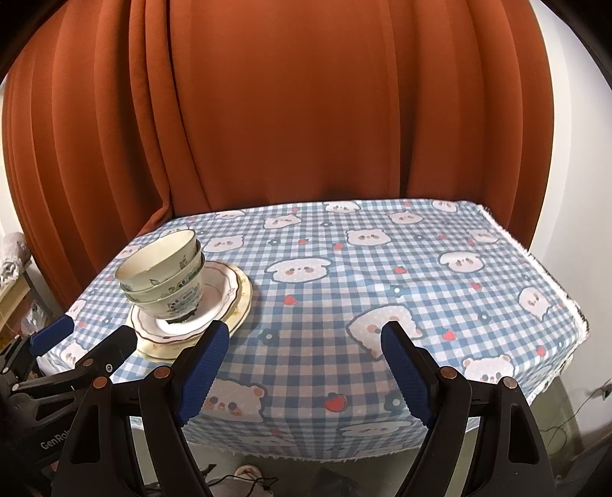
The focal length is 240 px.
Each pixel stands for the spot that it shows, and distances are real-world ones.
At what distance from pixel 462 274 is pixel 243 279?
396 millimetres

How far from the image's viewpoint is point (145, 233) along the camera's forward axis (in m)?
0.64

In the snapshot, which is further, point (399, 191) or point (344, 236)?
point (399, 191)

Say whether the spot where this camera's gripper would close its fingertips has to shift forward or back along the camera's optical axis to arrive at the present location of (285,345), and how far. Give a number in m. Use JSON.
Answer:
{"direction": "forward", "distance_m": 0.164}

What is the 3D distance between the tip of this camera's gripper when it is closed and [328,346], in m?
0.18

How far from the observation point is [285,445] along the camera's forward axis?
249 mm

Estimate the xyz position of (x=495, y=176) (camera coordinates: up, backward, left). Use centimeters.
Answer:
(27.7, -53.8, -62.1)

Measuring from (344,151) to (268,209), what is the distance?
282mm

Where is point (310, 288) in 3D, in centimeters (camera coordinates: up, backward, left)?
(-4.3, -38.5, -1.0)

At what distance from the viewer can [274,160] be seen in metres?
0.62

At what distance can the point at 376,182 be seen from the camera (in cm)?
65.0

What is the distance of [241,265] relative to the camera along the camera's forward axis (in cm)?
45.4

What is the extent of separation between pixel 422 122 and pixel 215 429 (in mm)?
827

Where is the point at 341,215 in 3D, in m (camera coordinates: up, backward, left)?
(0.125, -0.624, -0.100)

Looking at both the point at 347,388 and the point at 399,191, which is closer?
the point at 347,388

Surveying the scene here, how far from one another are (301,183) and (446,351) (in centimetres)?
57.2

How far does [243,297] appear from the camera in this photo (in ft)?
1.02

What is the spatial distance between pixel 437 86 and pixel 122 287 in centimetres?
83.3

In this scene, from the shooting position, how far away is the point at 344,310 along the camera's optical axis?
0.34 metres

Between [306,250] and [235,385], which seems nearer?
[235,385]

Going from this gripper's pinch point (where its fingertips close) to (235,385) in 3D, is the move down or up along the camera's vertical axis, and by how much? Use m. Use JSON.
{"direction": "down", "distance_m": 0.111}

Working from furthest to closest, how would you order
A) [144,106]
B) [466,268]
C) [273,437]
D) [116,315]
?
[144,106] > [466,268] > [116,315] > [273,437]

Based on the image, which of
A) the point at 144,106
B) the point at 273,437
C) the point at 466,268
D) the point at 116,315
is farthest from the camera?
the point at 144,106

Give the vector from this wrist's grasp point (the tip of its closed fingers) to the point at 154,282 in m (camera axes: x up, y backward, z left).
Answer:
(0.014, -0.093, 0.167)

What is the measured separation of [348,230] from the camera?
21.50 inches

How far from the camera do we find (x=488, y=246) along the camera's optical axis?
44.8 centimetres

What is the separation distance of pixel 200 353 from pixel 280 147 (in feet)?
2.03
